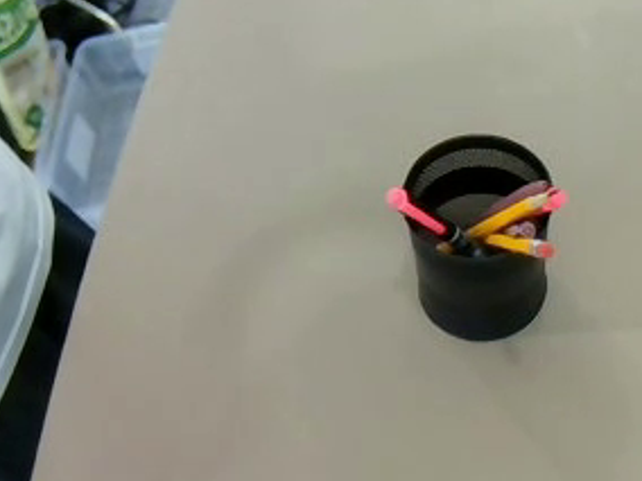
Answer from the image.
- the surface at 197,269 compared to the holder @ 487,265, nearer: The holder @ 487,265
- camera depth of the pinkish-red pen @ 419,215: 425 mm
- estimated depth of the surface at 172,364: 533 mm
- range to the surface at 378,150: 593 mm
